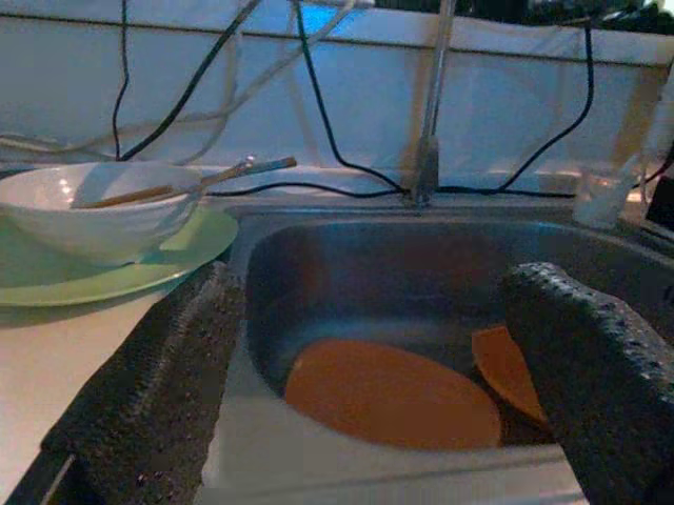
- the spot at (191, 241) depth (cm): 40.8
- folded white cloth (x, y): Folded white cloth not found
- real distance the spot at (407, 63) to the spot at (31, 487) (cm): 57.0
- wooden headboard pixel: Not in frame
